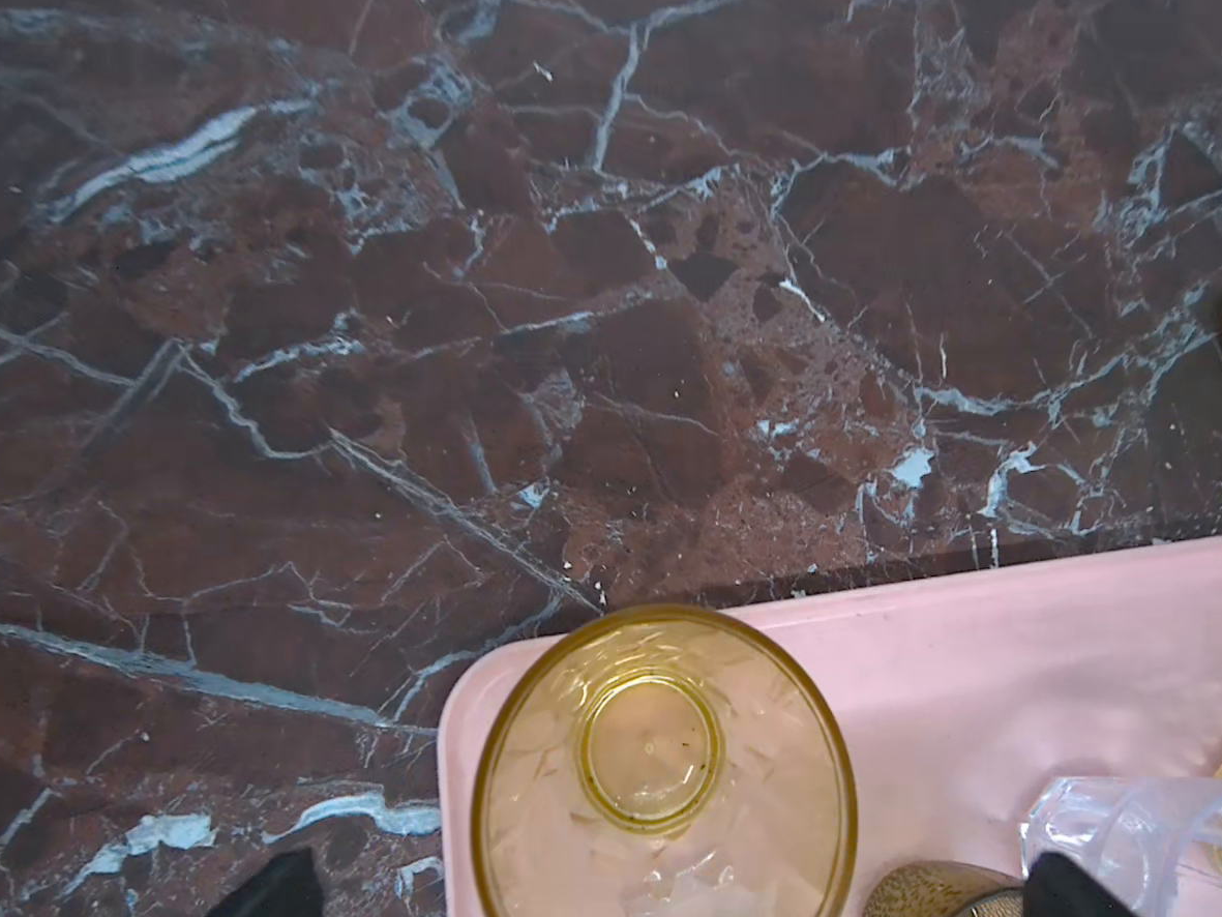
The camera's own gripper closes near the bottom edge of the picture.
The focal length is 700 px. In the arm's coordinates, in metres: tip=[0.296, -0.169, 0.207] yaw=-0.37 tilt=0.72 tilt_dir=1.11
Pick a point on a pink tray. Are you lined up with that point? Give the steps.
Pink tray: pixel (1149, 660)
Spot straight below the gripper: (632, 760)
Error right in the picture ~ 0.228 m
Error up in the picture ~ 0.037 m
Picture right, in the arm's axes = (cos(yaw), sin(yaw)) = (cos(-0.37), sin(-0.37)) = (0.932, -0.362)
Picture up, in the arm's axes = (-sin(yaw), cos(yaw)) = (0.362, 0.932)
Move = error right * picture right + error up * picture up = 0.228 * (0.932, -0.362) + 0.037 * (0.362, 0.932) = (0.226, -0.048) m
Goal = tip + move = (0.296, -0.169) + (0.226, -0.048) = (0.522, -0.217) m
Distance to move = sqrt(0.226**2 + (-0.048)**2) = 0.231 m
Lined up (within 0.02 m)? 0.231 >= 0.02, so no
